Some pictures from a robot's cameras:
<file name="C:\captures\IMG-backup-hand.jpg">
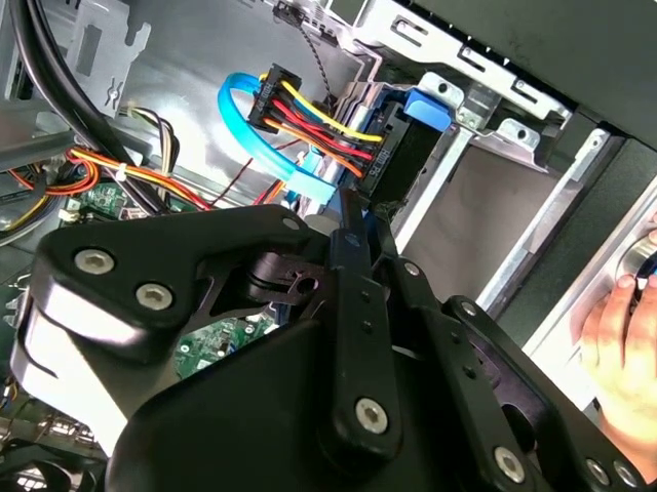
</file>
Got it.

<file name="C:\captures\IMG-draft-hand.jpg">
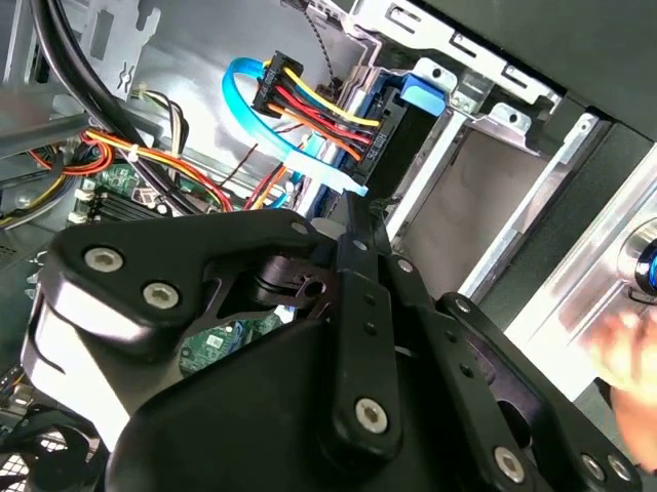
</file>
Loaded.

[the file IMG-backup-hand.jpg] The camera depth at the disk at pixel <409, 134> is 16 centimeters.
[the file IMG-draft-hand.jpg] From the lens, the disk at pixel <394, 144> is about 17 centimeters away.
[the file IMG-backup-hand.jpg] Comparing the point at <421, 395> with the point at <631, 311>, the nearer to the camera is the point at <421, 395>.
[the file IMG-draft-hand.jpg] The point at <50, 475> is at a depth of 30 centimeters.
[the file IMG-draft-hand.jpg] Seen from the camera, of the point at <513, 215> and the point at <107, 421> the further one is the point at <513, 215>.
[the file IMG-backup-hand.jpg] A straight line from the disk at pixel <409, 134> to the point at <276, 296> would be 8 centimeters long.
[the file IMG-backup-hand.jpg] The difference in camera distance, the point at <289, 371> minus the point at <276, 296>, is -4 centimeters.
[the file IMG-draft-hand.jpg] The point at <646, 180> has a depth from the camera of 33 centimeters.
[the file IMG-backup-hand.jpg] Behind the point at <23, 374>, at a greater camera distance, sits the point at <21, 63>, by 11 centimeters.
